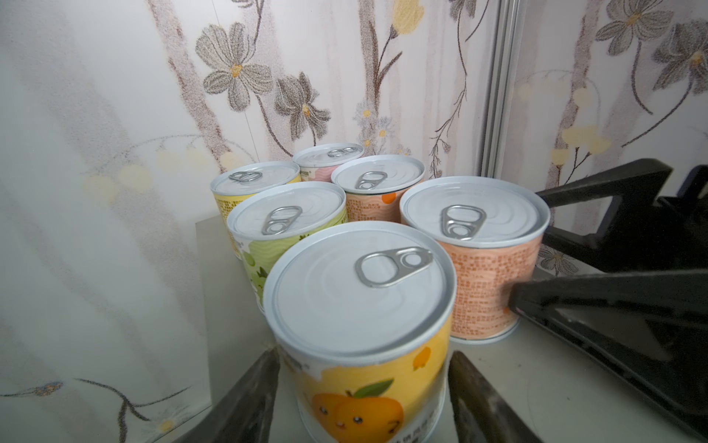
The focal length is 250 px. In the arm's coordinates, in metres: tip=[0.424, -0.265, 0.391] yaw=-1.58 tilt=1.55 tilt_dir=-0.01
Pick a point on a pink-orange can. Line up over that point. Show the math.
Pink-orange can: at (485, 217)
Spot straight below the gripper: (360, 361)
Offset right in the image ~ 0.068 m
Offset up in the image ~ 0.053 m
Image right, in the arm's axes = (cos(yaw), sin(yaw)) = (cos(-1.58), sin(-1.58)) = (-0.009, -1.000)
Image up, in the arm's axes = (-sin(yaw), cos(yaw)) = (1.000, -0.009)
Move = offset right * image right + offset up * image up = 0.068 * (-0.009, -1.000) + 0.053 * (1.000, -0.009) = (0.052, -0.068) m
New position = tip + move = (0.424, -0.265) + (0.052, -0.068) = (0.476, -0.333) m
Distance to move = sqrt(0.052**2 + (-0.068)**2) = 0.086 m
Lined up before moving (within 0.02 m)? 0.086 >= 0.02, so no
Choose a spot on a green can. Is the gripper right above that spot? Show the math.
Green can: at (293, 209)
Spot straight below the gripper: (360, 361)
Offset right in the image ~ -0.039 m
Offset up in the image ~ 0.083 m
Image right, in the arm's axes = (cos(yaw), sin(yaw)) = (cos(-1.58), sin(-1.58)) = (-0.009, -1.000)
Image up, in the arm's axes = (-sin(yaw), cos(yaw)) = (1.000, -0.009)
Move = offset right * image right + offset up * image up = -0.039 * (-0.009, -1.000) + 0.083 * (1.000, -0.009) = (0.083, 0.038) m
New position = tip + move = (0.424, -0.265) + (0.083, 0.038) = (0.507, -0.227) m
Distance to move = sqrt(0.083**2 + 0.038**2) = 0.091 m
Lined up (within 0.02 m)? 0.091 >= 0.02, so no
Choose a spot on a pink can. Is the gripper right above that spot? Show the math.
Pink can: at (320, 159)
Spot straight below the gripper: (360, 361)
Offset right in the image ~ -0.036 m
Offset up in the image ~ 0.186 m
Image right, in the arm's axes = (cos(yaw), sin(yaw)) = (cos(-1.58), sin(-1.58)) = (-0.009, -1.000)
Image up, in the arm's axes = (-sin(yaw), cos(yaw)) = (1.000, -0.009)
Move = offset right * image right + offset up * image up = -0.036 * (-0.009, -1.000) + 0.186 * (1.000, -0.009) = (0.186, 0.034) m
New position = tip + move = (0.424, -0.265) + (0.186, 0.034) = (0.610, -0.231) m
Distance to move = sqrt(0.186**2 + 0.034**2) = 0.189 m
Lined up (within 0.02 m)? 0.189 >= 0.02, so no
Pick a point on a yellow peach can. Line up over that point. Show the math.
Yellow peach can: at (242, 182)
Spot straight below the gripper: (360, 361)
Offset right in the image ~ -0.099 m
Offset up in the image ~ 0.146 m
Image right, in the arm's axes = (cos(yaw), sin(yaw)) = (cos(-1.58), sin(-1.58)) = (-0.009, -1.000)
Image up, in the arm's axes = (-sin(yaw), cos(yaw)) = (1.000, -0.009)
Move = offset right * image right + offset up * image up = -0.099 * (-0.009, -1.000) + 0.146 * (1.000, -0.009) = (0.147, 0.098) m
New position = tip + move = (0.424, -0.265) + (0.147, 0.098) = (0.571, -0.167) m
Distance to move = sqrt(0.147**2 + 0.098**2) = 0.177 m
Lined up before moving (within 0.02 m)? 0.177 >= 0.02, so no
